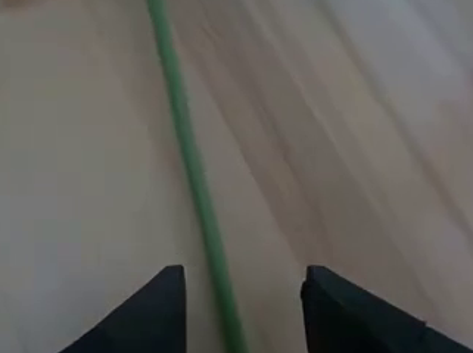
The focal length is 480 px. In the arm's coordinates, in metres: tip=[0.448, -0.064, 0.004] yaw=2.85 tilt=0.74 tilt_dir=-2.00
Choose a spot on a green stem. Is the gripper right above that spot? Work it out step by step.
Green stem: at (199, 202)
Spot straight below the gripper: (240, 292)
Offset right in the picture ≈ -0.011 m
Offset up in the picture ≈ 0.023 m
Picture right, in the arm's axes = (cos(yaw), sin(yaw)) = (cos(2.85), sin(2.85)) = (-0.958, 0.287)
Picture up, in the arm's axes = (-sin(yaw), cos(yaw)) = (-0.287, -0.958)
Move = offset right × picture right + offset up × picture up = -0.011 × (-0.958, 0.287) + 0.023 × (-0.287, -0.958) = (0.004, -0.025) m
Goal = tip + move = (0.448, -0.064) + (0.004, -0.025) = (0.452, -0.089) m
Distance to move = √(0.004² + (-0.025)²) = 0.025 m
Lined up (within 0.02 m)? 0.025 ≥ 0.02, so no
